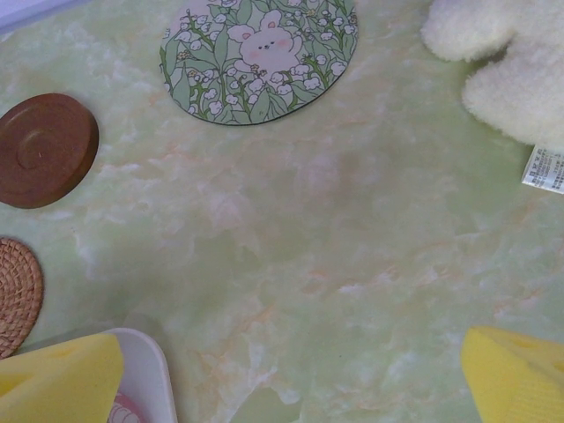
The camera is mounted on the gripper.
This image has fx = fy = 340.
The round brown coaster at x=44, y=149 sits 300 millimetres from the camera.
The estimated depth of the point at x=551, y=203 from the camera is 223 millimetres.
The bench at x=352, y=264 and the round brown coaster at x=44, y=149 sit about 281 millimetres from each other.
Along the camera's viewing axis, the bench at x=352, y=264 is 233 millimetres out.
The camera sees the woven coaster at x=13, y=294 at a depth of 264 millimetres.
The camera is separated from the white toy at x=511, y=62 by 212 millimetres.
